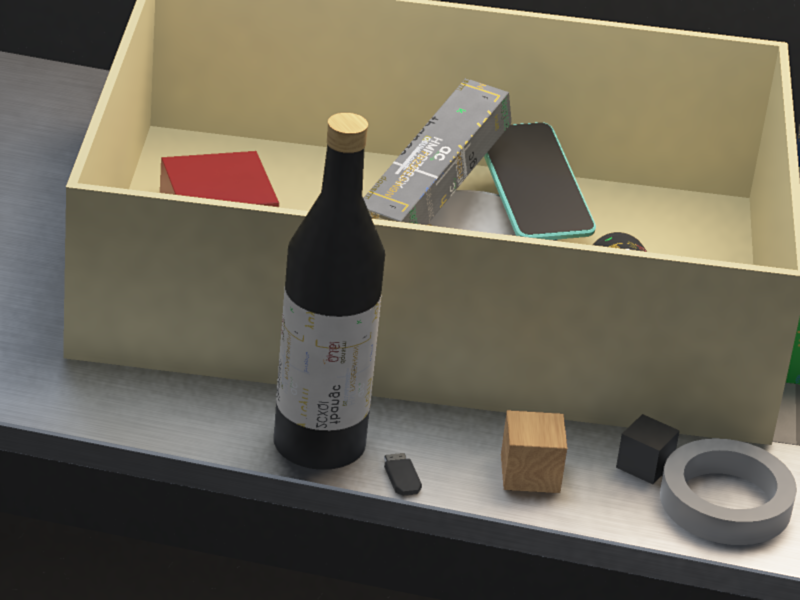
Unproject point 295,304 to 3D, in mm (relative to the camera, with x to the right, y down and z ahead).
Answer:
(-81, 3, 1954)

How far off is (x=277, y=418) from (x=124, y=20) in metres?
0.85

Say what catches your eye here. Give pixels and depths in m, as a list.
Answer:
- cube (533, 451): 2.006 m

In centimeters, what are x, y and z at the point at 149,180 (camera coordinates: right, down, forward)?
(-23.5, -11.2, 236.4)

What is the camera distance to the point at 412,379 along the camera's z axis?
2105mm

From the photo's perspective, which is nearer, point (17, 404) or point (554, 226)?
point (17, 404)

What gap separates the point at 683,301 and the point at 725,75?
395mm

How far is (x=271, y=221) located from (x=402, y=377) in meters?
0.18

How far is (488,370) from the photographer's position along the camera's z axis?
6.866 feet

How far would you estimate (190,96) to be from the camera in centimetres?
242.5

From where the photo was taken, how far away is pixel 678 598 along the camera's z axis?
3.04 metres

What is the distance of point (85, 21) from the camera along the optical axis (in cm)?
276.3

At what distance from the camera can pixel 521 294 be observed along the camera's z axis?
204.8 centimetres

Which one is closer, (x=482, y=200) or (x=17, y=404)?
(x=17, y=404)

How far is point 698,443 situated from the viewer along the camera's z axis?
6.767ft

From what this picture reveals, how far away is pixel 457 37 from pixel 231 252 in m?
0.42

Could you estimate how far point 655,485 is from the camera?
205.1 cm

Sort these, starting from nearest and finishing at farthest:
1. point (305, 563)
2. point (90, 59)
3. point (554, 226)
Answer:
1. point (554, 226)
2. point (90, 59)
3. point (305, 563)
